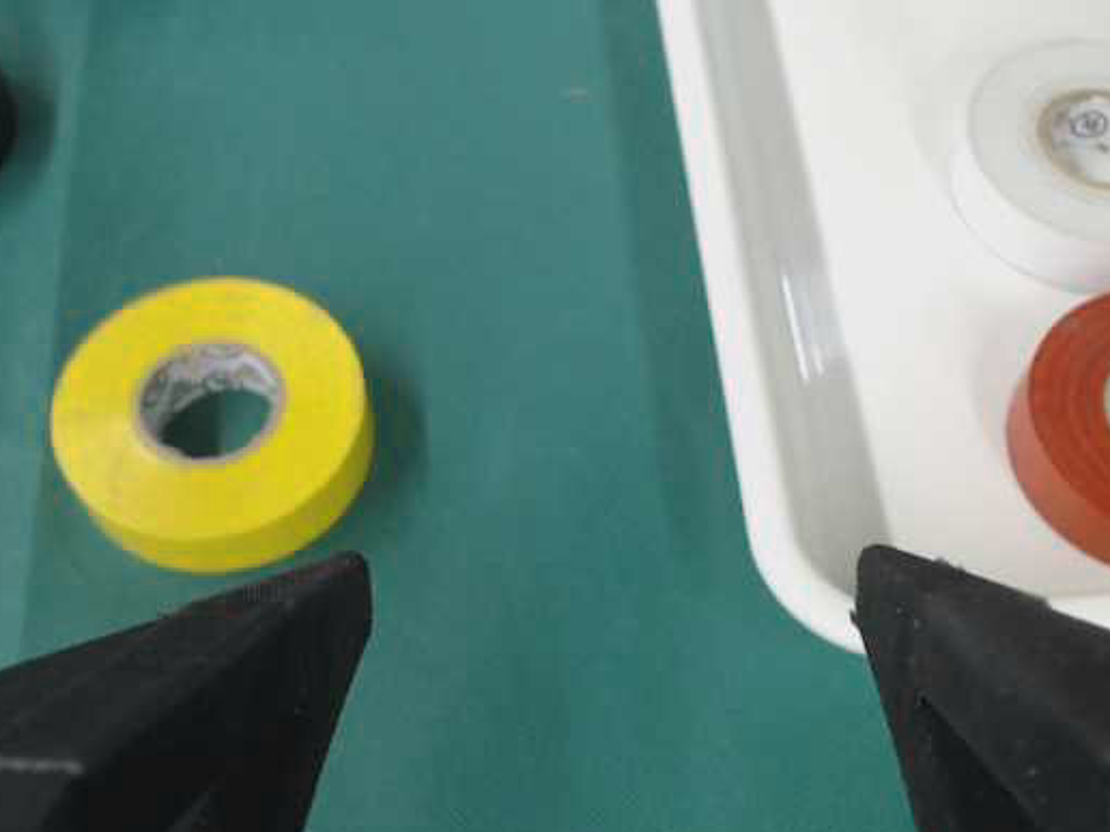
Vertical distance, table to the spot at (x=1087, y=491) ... 1.9 centimetres
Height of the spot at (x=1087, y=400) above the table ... 1.9 centimetres
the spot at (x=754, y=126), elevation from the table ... 0.0 centimetres
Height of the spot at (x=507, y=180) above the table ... 0.0 centimetres
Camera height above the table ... 30.1 centimetres
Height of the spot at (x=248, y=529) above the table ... 1.9 centimetres
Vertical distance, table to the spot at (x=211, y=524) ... 1.9 centimetres
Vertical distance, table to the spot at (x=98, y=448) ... 2.0 centimetres
